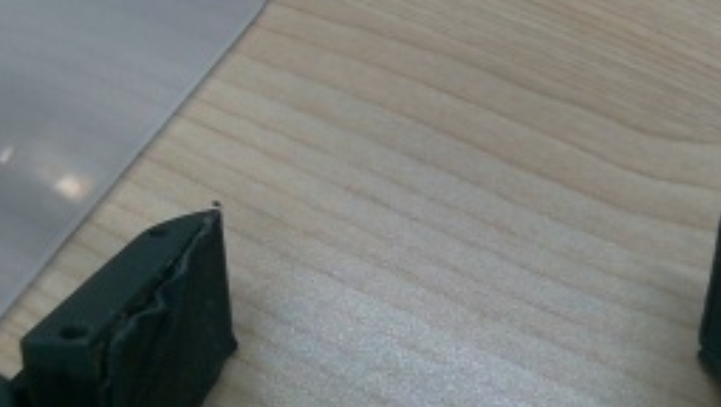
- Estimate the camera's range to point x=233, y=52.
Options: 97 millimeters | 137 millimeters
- 137 millimeters
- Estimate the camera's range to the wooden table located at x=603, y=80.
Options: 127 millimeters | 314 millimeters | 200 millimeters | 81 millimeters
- 127 millimeters
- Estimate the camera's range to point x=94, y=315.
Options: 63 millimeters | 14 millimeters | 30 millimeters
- 63 millimeters
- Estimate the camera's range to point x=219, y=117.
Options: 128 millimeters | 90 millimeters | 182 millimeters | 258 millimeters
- 128 millimeters
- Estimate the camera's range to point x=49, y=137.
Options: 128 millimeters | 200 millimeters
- 128 millimeters
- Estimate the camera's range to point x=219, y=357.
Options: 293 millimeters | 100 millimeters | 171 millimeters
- 100 millimeters
